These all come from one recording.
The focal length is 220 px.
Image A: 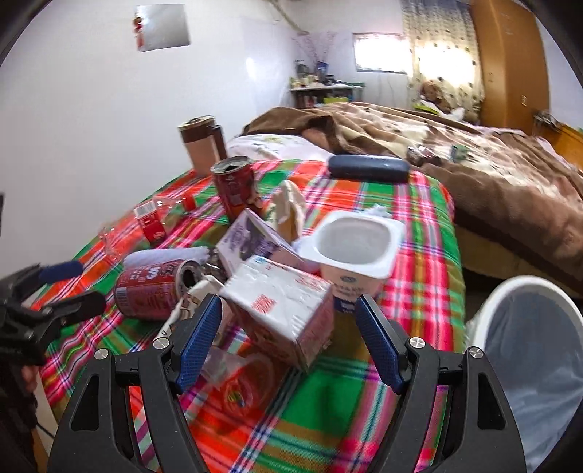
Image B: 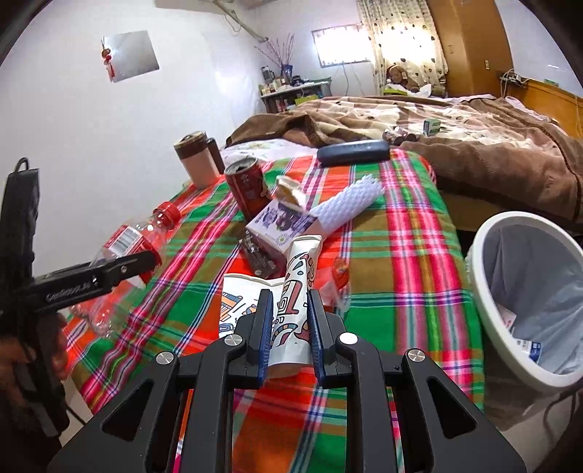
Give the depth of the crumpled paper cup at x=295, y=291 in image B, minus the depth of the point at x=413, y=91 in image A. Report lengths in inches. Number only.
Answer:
-62.5
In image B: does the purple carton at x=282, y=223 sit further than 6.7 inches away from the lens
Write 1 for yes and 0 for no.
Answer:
1
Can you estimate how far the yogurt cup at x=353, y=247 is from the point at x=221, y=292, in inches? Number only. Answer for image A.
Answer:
3.7
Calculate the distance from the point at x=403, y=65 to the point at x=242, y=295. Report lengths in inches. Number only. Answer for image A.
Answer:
111.2
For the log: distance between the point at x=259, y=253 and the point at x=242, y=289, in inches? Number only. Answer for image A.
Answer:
2.3
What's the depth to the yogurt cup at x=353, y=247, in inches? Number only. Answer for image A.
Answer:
6.1
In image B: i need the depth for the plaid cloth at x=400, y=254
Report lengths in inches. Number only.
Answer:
7.9
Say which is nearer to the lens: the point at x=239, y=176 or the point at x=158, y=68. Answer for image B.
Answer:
point at x=239, y=176
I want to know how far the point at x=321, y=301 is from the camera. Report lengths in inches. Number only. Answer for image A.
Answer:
4.0
